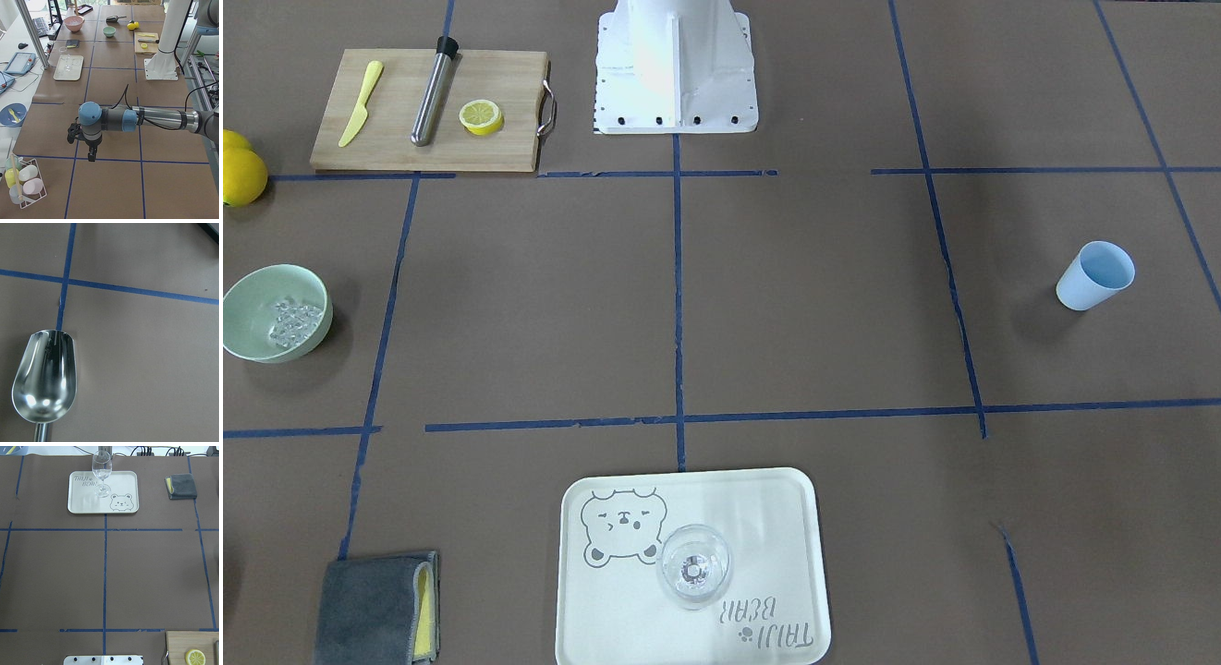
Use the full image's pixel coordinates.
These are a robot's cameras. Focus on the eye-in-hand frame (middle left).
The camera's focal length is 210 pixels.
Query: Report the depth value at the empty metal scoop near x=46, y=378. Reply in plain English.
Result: The scene depth at the empty metal scoop near x=46, y=378 is 34.7 centimeters.
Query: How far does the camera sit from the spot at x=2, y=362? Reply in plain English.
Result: From where the picture was taken, the spot at x=2, y=362 is about 37.1 centimeters away.
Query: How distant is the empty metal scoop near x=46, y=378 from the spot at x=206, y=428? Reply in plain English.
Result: Going straight from the spot at x=206, y=428 to the empty metal scoop near x=46, y=378 covers 29.9 centimeters.
